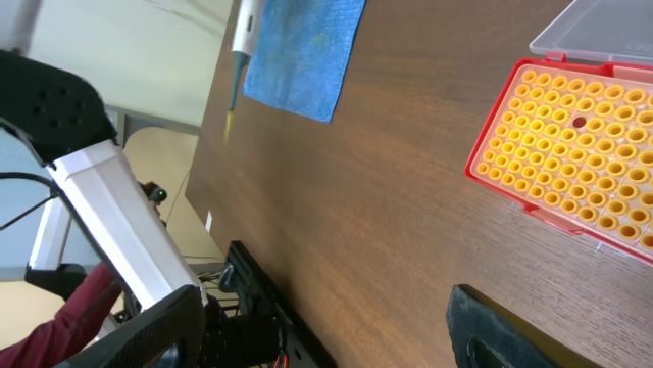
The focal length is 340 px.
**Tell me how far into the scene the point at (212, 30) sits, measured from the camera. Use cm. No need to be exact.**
152 cm

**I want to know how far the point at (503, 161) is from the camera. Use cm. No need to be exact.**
22 cm

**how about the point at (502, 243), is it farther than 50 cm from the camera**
No

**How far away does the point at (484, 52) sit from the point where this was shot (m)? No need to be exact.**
0.29 m

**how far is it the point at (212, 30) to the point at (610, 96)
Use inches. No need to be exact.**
65 in

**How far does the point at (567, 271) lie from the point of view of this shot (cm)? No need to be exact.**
23 cm

